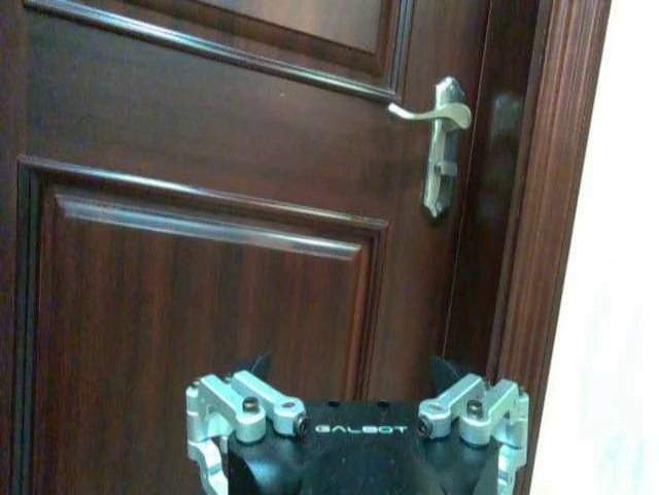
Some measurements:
Question: What is the distance between the camera and point x=45, y=207?
A. 0.182 m
B. 0.384 m
C. 0.086 m
D. 0.809 m
Answer: B. 0.384 m

Question: How far back from the lens is the door at x=207, y=257?
A. 0.200 m
B. 0.429 m
C. 1.960 m
D. 0.917 m
Answer: B. 0.429 m

Question: Range to point x=371, y=161?
A. 0.301 m
B. 0.198 m
C. 0.458 m
D. 0.696 m
Answer: C. 0.458 m

Question: Depth estimate for point x=440, y=303, please.
A. 1.221 m
B. 0.780 m
C. 0.319 m
D. 0.499 m
Answer: D. 0.499 m

Question: Tell me how far into the scene point x=413, y=256 sits, measured from the camera.
A. 0.087 m
B. 0.274 m
C. 0.485 m
D. 0.154 m
Answer: C. 0.485 m

